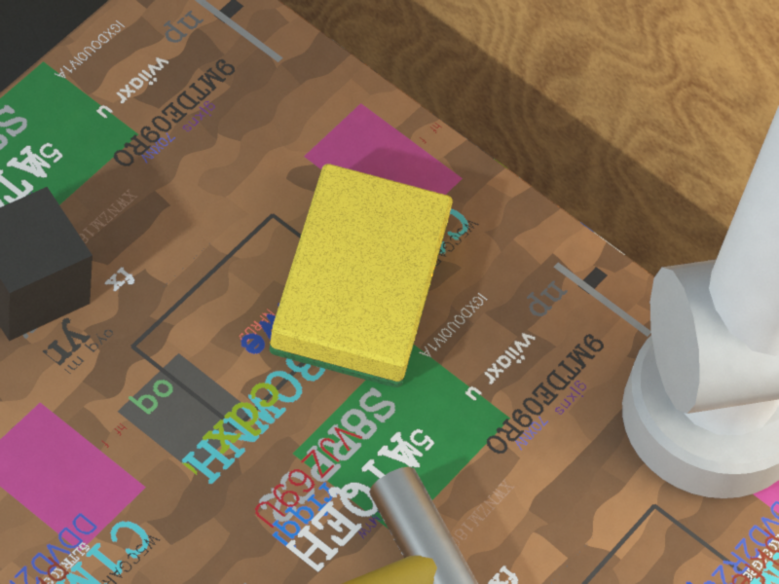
Is the block seen at (40, 265) less than 7 ft away from where the picture was taken? Yes or no? Answer: Yes
Depth estimate for the sponge seen at (360, 275), please. No need to be exact. Answer: 5 ft
camera to pixel (526, 513) distance pls
No need to be exact. Answer: 5 ft
What depth does the camera see pixel (323, 510) at? No need to be exact. Answer: 5 ft
distance from camera to pixel (322, 364)? No need to be exact. Answer: 5 ft
Tell me how far into the scene pixel (531, 327) sits, measured from the camera. No need to be exact. Answer: 5 ft
Can you tell how far pixel (717, 246) is from the camera? No need to be exact. Answer: 6 ft
